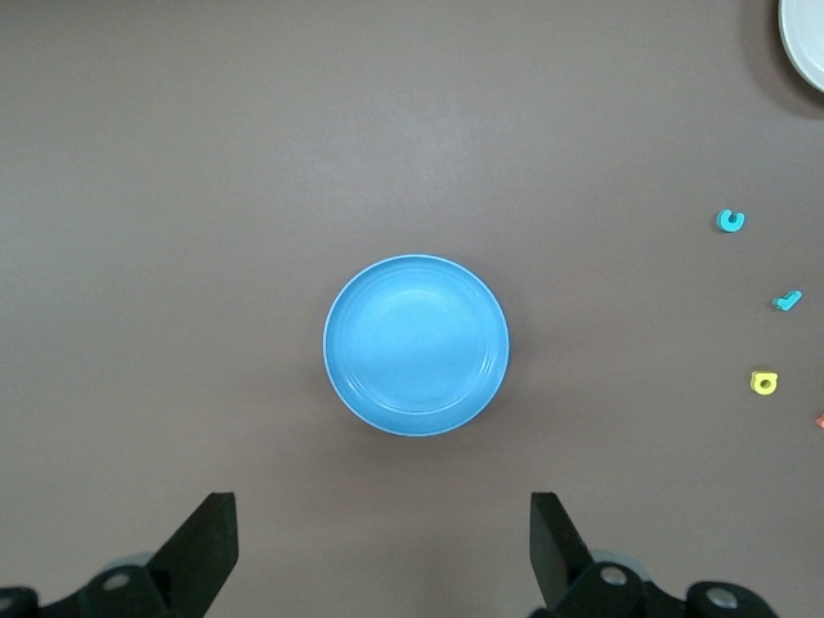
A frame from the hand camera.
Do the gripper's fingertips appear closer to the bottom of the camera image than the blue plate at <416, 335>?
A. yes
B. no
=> A. yes
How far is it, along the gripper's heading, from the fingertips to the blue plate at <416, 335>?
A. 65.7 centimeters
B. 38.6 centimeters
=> B. 38.6 centimeters
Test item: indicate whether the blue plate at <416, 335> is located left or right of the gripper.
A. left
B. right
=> B. right
